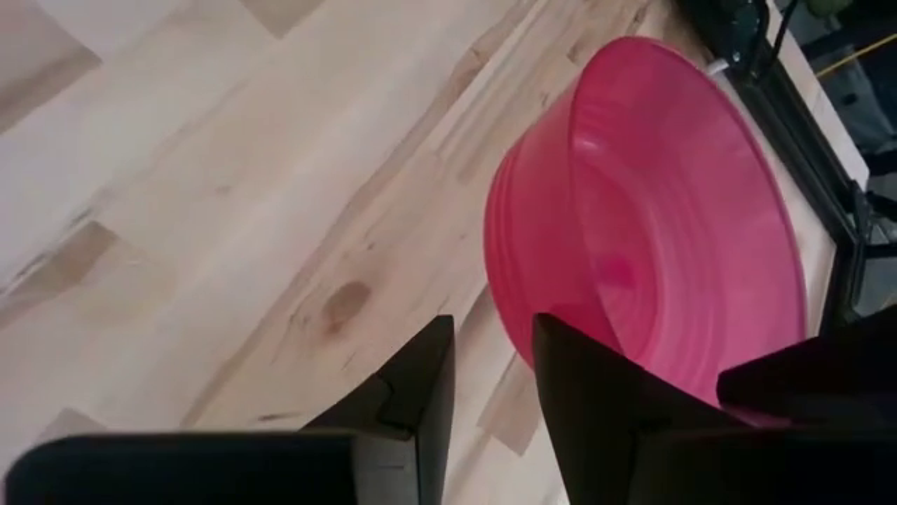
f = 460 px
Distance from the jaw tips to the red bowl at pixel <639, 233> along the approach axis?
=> 3 in.
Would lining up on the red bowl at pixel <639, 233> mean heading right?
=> Yes.
